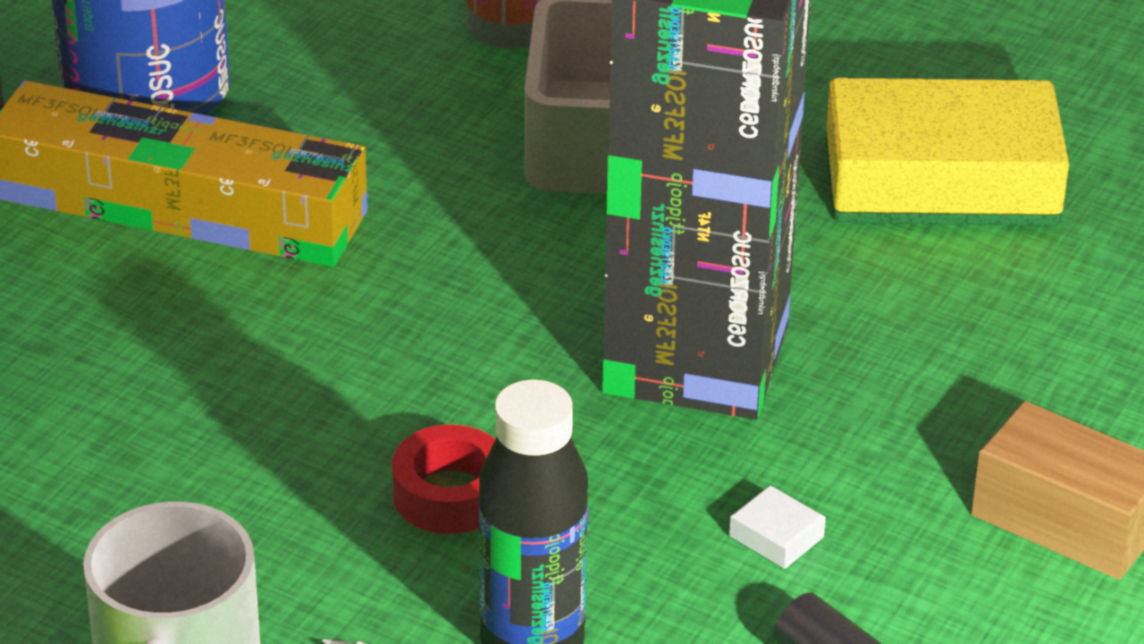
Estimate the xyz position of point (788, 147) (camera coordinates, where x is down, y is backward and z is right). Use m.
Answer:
(-0.076, -1.401, 0.094)

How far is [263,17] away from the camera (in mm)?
1701

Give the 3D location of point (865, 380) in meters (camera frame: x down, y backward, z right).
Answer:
(0.027, -1.478, 0.134)

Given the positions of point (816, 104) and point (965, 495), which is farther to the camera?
point (816, 104)

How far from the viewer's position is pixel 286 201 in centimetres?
152.0

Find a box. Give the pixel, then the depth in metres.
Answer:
(181, 173), 1.529 metres

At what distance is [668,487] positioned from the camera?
142.0 cm

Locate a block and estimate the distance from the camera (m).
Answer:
(777, 527), 1.380 m

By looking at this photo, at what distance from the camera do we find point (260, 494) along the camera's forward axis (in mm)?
1413

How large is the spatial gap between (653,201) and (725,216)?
32mm

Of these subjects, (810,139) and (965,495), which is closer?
(965,495)

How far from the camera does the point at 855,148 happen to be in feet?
5.099

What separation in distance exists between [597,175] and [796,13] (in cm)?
24.5

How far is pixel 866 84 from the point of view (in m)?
1.596

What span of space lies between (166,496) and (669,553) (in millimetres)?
222

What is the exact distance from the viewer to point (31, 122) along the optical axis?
1558 millimetres

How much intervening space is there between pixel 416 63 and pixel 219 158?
16.9 centimetres

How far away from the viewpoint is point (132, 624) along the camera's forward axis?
48.66 inches

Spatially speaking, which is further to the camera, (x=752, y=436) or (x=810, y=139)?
(x=810, y=139)
